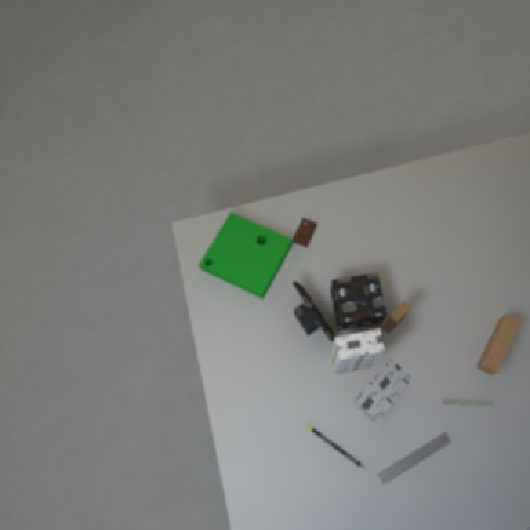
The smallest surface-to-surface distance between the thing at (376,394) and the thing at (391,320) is 0.05 meters.
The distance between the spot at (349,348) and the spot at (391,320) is 0.16 meters.
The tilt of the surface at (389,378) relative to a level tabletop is 21°.
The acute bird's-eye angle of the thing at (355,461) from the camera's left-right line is 37°.
